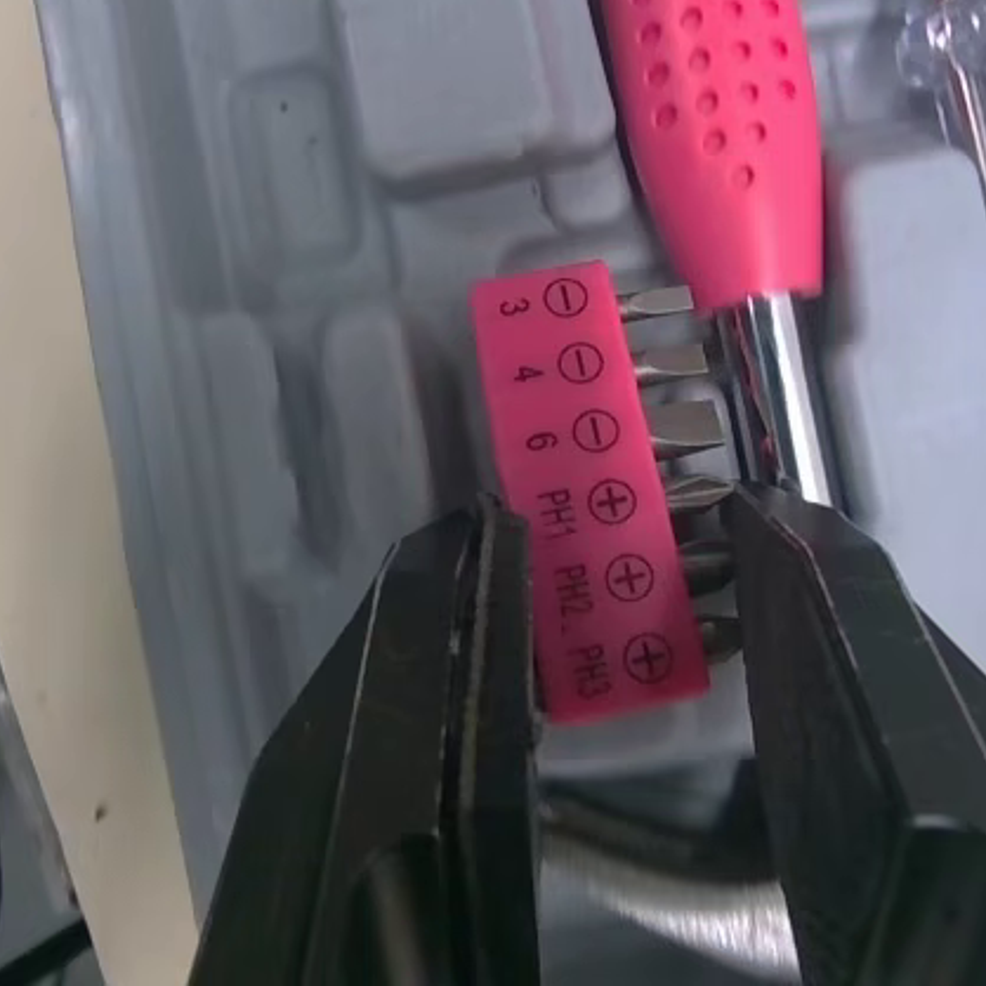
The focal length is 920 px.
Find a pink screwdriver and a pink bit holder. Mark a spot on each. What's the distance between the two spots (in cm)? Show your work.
Pink screwdriver: pixel (708, 67), depth ≈ 10.0 cm
Pink bit holder: pixel (586, 491), depth ≈ 9.3 cm
Difference in the image plane ≈ 4.8 cm
Depth difference = 10.0 − 9.3 = 0.7 cm
Distance = √(difference in the image plane² + depth difference²) = √(4.8² + 0.7²) = 4.9 cm
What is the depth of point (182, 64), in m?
0.114
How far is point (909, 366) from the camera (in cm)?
10.2
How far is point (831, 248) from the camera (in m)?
0.104
